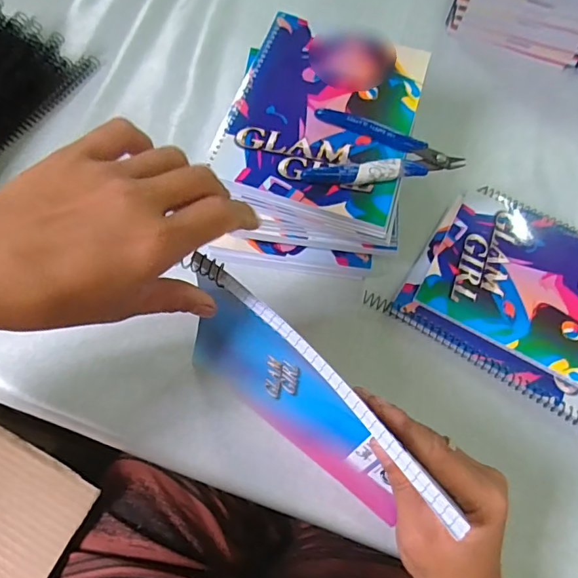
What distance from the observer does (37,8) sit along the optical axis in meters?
0.55

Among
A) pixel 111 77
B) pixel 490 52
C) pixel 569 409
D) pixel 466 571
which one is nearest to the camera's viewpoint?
pixel 466 571

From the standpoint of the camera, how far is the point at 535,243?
44.0 cm

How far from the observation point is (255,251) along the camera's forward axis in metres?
0.42

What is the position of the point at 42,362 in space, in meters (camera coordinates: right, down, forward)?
(-0.199, 0.059, 0.373)

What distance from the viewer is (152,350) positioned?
382 mm

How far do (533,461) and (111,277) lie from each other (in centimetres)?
34.5

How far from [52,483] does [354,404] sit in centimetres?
35.5

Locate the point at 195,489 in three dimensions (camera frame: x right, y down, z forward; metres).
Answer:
(-0.096, 0.206, 0.476)

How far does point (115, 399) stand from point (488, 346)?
0.31m

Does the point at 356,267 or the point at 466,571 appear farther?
the point at 356,267

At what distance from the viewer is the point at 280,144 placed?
37.4cm

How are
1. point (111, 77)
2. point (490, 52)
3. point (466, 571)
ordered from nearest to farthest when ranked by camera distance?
point (466, 571)
point (111, 77)
point (490, 52)

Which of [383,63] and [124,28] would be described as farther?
[124,28]

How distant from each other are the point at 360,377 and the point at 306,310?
0.07 metres

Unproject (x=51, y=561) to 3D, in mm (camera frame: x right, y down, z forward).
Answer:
(-215, 246, 416)

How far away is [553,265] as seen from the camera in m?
0.43

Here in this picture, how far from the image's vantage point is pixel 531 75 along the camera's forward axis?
57.3 centimetres

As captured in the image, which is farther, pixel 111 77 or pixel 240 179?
pixel 111 77

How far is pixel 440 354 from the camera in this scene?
1.305ft

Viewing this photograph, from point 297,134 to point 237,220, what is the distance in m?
0.17

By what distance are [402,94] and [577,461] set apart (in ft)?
1.08

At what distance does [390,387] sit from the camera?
386mm
